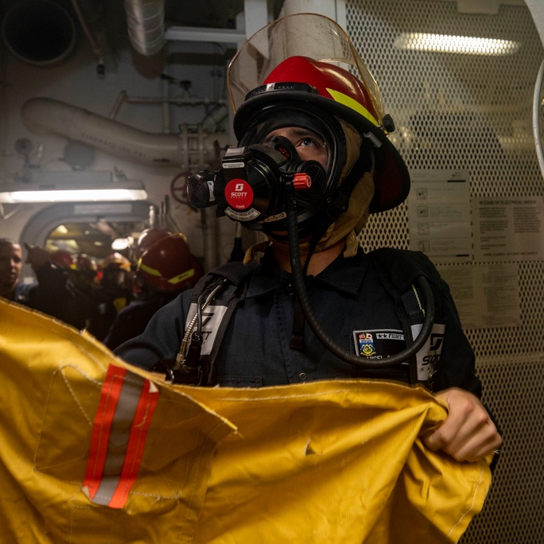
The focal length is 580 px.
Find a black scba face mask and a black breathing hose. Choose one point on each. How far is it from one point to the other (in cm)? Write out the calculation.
Black scba face mask: at (273, 172), depth ~ 86.8 cm
Black breathing hose: at (313, 317), depth ~ 81.5 cm
Difference across the image ~ 21.7 cm
Depth difference = 86.8 - 81.5 = 5.3 cm
Total distance = sqrt(difference across the image**2 + depth difference**2) = sqrt(21.7**2 + 5.3**2) = 22.3 cm
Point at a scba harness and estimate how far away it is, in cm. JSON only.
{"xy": [391, 279], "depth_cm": 93.6}
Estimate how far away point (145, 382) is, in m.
0.639
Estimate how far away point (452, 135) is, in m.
1.289
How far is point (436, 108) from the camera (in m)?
1.285
